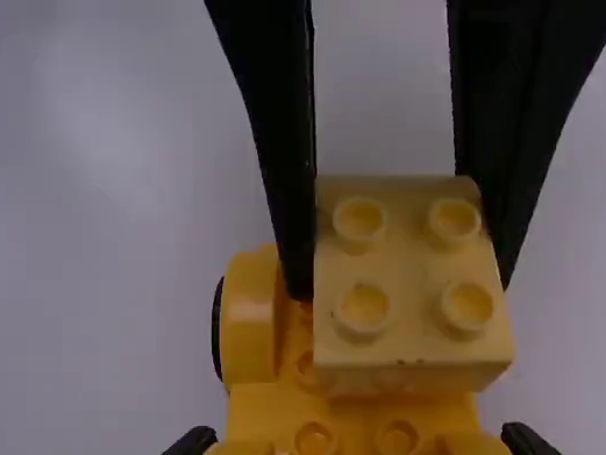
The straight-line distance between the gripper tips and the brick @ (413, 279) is 1.6 in.
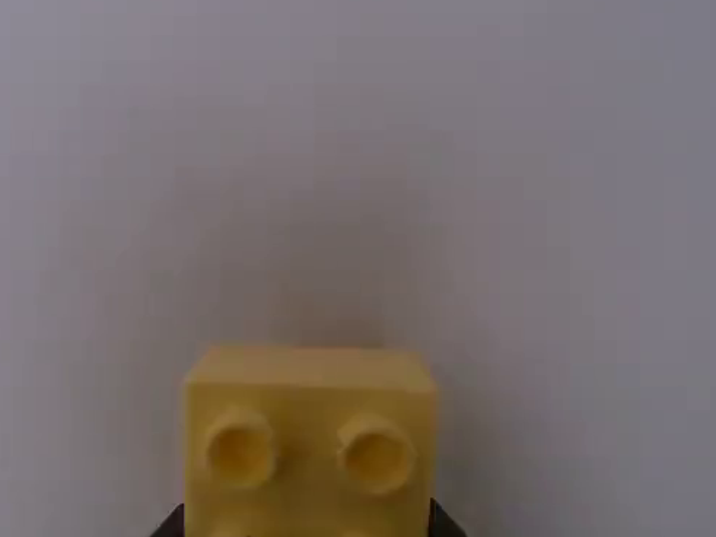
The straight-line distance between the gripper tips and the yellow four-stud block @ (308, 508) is 1.0 in.
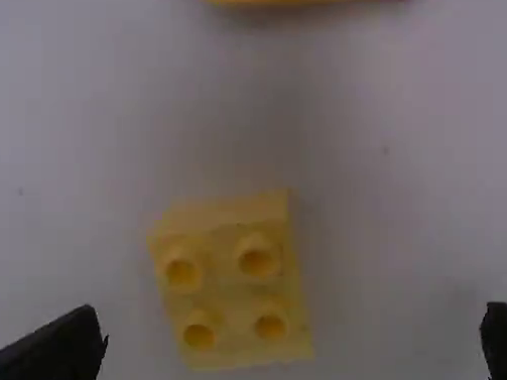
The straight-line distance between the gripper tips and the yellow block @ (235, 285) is 0.7 in.
